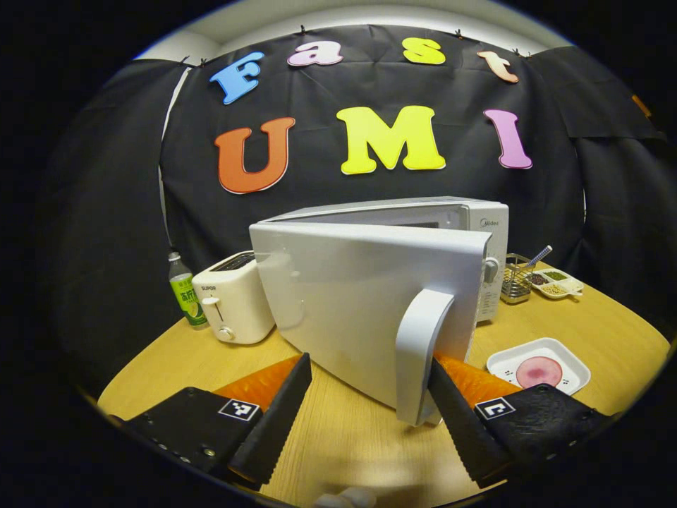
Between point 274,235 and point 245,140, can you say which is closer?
point 274,235

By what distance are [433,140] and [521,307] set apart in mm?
640

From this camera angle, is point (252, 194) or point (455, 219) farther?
point (252, 194)

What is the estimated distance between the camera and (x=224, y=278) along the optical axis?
0.349 m

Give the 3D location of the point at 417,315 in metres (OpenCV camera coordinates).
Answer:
(0.042, 0.038, 0.113)

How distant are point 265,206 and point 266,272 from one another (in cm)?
45.4

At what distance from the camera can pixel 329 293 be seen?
0.645 feet

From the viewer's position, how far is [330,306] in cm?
20.3

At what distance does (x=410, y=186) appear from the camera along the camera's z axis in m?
0.670

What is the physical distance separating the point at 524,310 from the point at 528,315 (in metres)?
0.023

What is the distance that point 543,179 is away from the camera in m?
0.553

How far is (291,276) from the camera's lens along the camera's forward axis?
247mm

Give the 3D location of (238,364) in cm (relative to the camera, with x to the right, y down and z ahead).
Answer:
(-18.4, 21.5, 32.5)

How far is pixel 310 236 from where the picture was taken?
0.193 meters

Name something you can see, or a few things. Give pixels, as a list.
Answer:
- tabletop [614,338]

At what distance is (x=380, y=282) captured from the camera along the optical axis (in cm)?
14.7

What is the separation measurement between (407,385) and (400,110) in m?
0.842

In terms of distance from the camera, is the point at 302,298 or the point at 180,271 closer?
the point at 302,298
